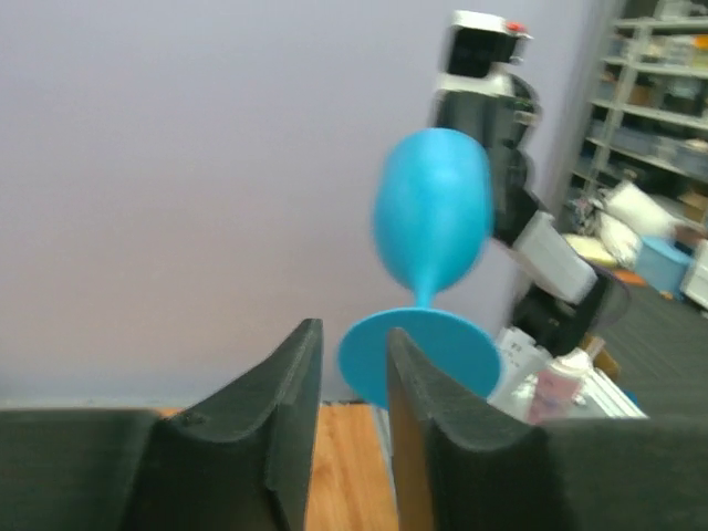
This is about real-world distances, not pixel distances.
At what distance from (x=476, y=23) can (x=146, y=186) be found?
1.912ft

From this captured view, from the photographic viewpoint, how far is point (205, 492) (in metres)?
0.039

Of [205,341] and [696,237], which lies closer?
[205,341]

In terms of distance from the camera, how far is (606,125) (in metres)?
4.622

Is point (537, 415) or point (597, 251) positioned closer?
point (537, 415)

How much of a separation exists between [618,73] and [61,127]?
16.819 feet

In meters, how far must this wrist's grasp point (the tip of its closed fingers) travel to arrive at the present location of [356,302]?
0.772

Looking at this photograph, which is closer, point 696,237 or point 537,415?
point 537,415

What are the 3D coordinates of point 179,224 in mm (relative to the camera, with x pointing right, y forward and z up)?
(-290, 793, 69)

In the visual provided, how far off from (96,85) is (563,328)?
74.0 cm

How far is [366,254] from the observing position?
2.881 ft

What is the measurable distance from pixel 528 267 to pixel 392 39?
0.402 meters

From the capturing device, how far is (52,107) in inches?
27.04

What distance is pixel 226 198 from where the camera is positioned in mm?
788

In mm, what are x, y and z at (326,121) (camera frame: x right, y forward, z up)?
(-43, 759, 229)

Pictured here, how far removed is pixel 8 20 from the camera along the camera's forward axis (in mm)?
632

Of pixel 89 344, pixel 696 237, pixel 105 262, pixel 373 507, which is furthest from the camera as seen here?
pixel 696 237

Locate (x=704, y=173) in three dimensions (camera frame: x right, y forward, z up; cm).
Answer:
(277.4, 375.4, 73.3)

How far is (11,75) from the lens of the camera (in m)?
0.660

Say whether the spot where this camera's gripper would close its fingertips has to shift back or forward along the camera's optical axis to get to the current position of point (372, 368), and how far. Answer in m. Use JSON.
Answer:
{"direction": "forward", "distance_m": 0.070}

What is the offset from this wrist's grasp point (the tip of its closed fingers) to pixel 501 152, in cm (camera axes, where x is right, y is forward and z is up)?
(11.3, 21.5, 10.6)

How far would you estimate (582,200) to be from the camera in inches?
174.39

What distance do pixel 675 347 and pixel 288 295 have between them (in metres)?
2.907

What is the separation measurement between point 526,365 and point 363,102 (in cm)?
46.3

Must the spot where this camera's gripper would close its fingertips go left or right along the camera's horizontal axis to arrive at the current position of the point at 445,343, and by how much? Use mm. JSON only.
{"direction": "right", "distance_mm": 41}

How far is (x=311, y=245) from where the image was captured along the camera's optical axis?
0.851 meters

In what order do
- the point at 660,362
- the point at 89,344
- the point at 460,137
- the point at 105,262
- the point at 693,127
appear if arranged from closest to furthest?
the point at 460,137 < the point at 105,262 < the point at 89,344 < the point at 660,362 < the point at 693,127
